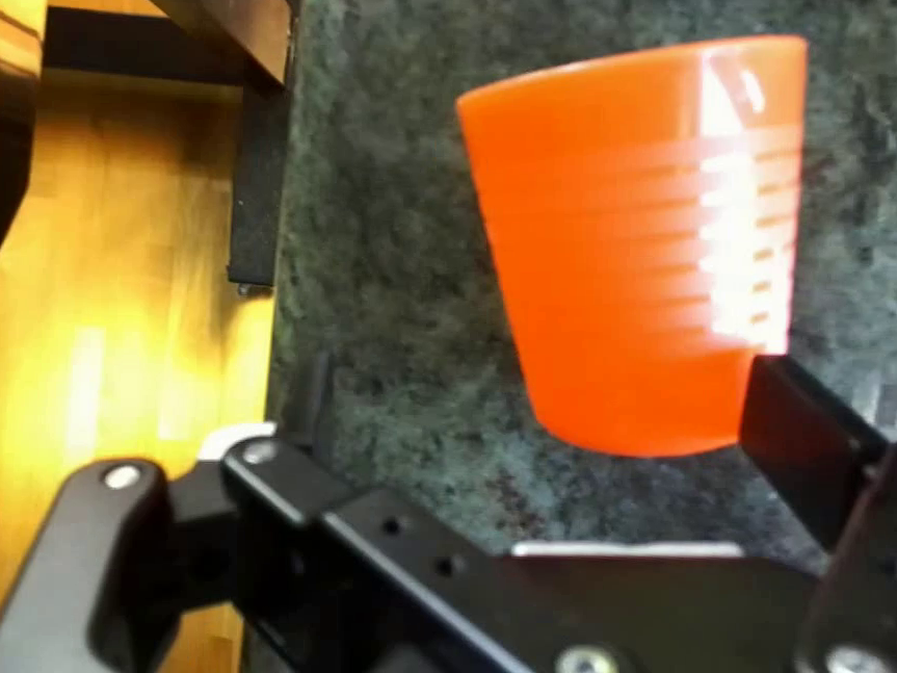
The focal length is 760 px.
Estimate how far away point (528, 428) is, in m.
0.222
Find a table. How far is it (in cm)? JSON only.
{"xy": [387, 185], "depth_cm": 22.4}
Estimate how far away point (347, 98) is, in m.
0.225
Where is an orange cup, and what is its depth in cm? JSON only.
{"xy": [636, 257], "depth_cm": 15.4}
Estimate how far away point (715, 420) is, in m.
0.164
